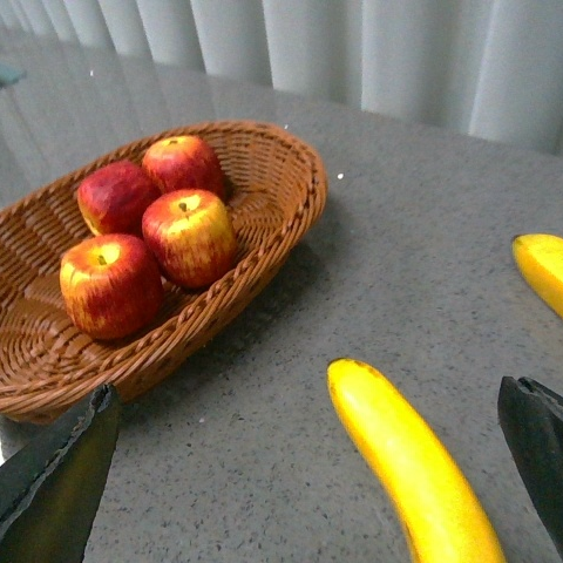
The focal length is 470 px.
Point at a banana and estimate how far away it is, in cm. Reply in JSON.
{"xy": [447, 527], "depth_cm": 20.3}
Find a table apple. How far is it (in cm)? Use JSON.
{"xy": [116, 194], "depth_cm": 38.0}
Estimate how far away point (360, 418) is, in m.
0.256
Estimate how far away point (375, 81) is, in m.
0.533
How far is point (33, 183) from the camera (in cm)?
57.9
